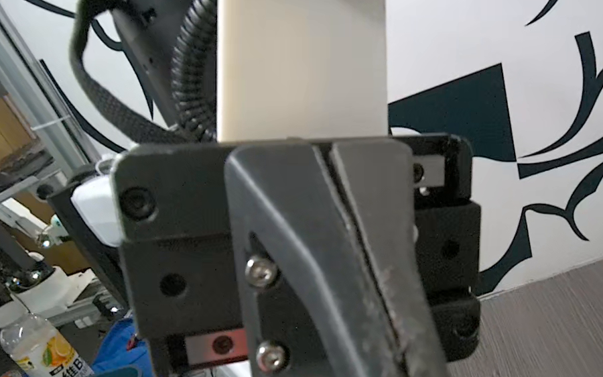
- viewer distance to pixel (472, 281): 137 millimeters
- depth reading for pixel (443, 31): 570 millimeters
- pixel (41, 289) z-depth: 1203 millimeters
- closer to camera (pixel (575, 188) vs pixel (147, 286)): Pixel (147, 286)
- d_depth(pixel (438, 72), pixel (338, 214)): 499 millimeters
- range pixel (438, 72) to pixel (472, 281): 498 millimeters
